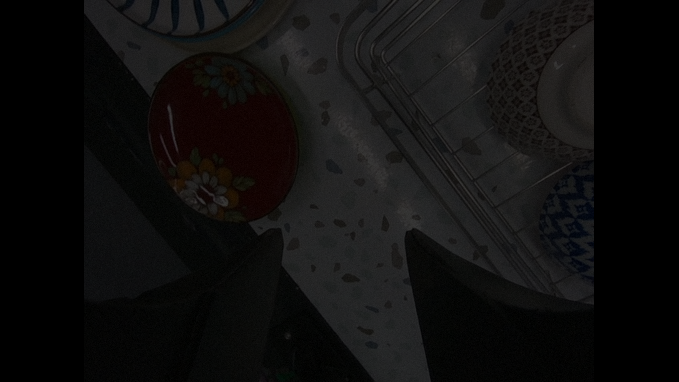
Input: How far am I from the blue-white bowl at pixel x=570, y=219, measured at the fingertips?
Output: 18.3 centimeters
